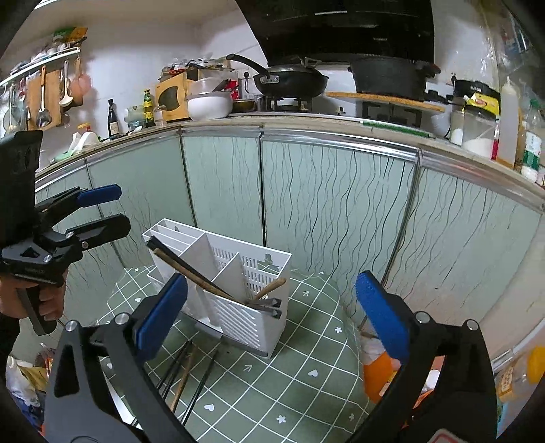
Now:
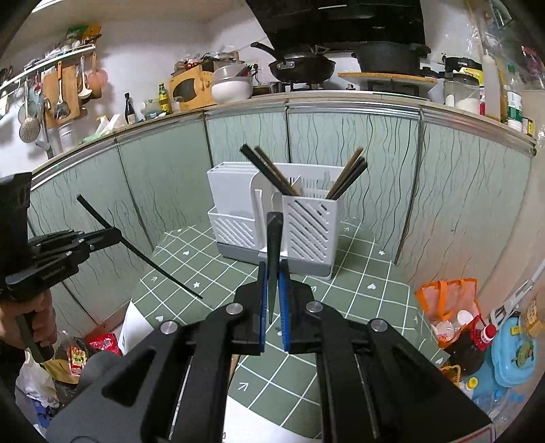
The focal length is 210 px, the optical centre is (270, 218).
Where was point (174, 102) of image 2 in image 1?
[157, 111]
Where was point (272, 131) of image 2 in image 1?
[244, 158]
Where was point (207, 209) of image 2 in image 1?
hidden
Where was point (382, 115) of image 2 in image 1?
[370, 153]
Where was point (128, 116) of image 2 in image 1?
[110, 124]
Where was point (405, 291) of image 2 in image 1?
[351, 382]
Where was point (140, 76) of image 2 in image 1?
[126, 81]
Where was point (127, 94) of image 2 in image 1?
[110, 101]
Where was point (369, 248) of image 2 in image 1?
[326, 321]
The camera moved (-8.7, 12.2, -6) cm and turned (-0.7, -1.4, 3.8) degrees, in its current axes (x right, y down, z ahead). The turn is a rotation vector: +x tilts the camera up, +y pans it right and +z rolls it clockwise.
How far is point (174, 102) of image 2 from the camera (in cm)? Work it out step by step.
Match in image 1: (157, 111)
Lens distortion: too large to triangulate
Depth ≈ 109.4 cm
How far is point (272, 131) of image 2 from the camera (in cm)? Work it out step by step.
Match in image 1: (244, 158)
Lens distortion: too large to triangulate
Depth ≈ 73.3 cm
